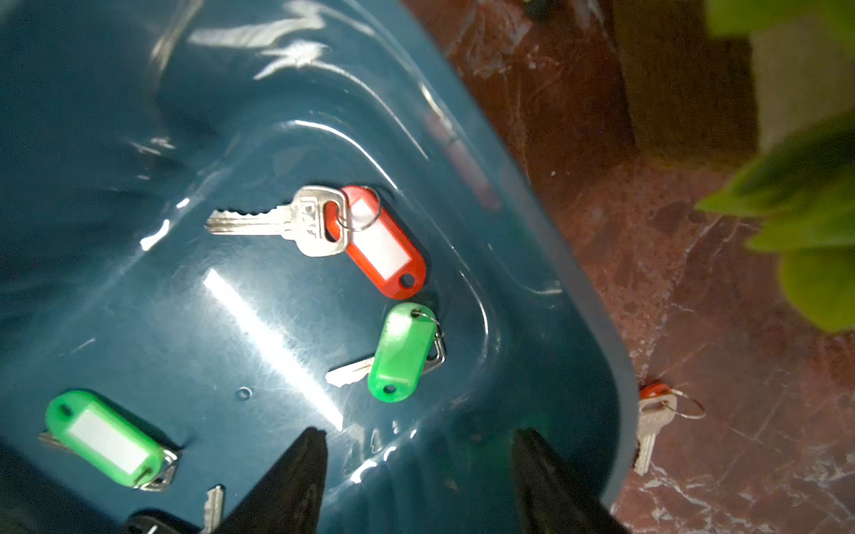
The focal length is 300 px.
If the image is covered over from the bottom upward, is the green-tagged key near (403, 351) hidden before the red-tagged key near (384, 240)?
yes

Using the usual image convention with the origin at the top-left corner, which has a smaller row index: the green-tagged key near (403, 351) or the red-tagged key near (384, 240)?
the red-tagged key

